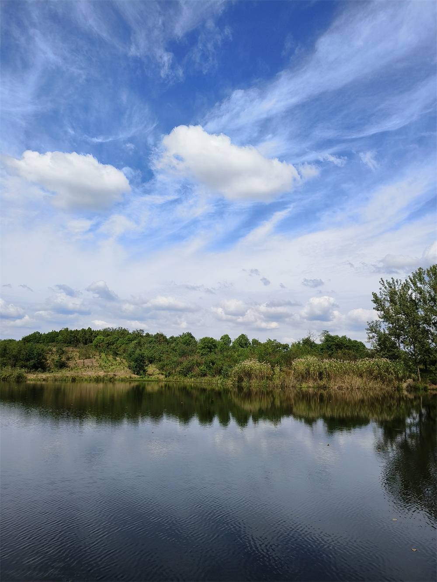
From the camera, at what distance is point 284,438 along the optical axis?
56.8 ft

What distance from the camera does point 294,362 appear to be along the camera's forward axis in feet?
125

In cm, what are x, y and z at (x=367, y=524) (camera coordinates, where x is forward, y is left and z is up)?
(849, -348, -546)

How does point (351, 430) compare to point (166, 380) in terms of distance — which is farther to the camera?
point (166, 380)

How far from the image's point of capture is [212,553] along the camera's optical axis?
7.10 m

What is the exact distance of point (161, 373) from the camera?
54.5m

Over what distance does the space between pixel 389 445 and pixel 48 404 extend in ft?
75.1

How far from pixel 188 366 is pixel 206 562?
44.4 metres

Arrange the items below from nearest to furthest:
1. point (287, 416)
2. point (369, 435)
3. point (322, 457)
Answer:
1. point (322, 457)
2. point (369, 435)
3. point (287, 416)

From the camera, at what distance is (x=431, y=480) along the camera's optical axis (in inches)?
450

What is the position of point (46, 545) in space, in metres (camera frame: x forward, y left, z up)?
(7.27, 3.42, -5.09)

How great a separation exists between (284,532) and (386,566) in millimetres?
2061

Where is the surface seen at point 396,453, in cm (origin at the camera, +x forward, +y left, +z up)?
(1470, -719, -657)

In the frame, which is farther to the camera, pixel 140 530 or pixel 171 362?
pixel 171 362

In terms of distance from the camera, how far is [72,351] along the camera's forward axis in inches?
2589

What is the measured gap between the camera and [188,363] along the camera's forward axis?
167ft

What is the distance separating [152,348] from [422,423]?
175 feet

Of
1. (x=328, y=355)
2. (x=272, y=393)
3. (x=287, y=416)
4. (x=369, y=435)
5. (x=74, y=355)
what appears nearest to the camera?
(x=369, y=435)

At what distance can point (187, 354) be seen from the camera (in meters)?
57.8

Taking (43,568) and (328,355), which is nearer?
(43,568)

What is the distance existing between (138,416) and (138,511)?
548 inches

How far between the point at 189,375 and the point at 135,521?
42938mm

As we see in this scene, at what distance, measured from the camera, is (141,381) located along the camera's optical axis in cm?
5091
